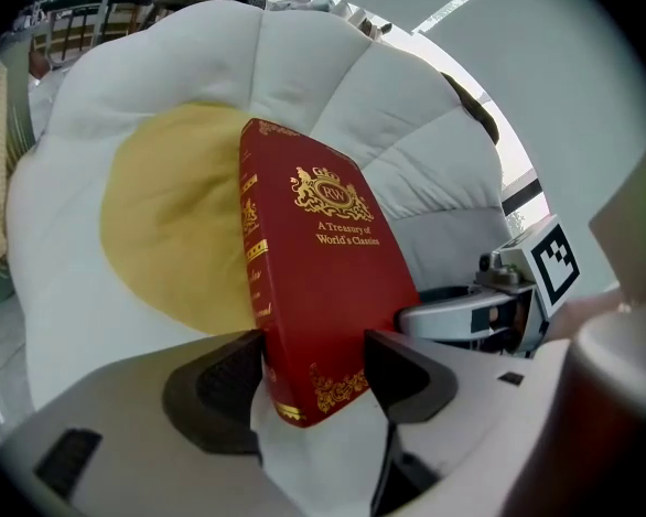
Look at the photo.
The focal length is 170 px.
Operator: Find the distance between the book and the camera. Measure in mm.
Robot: 109
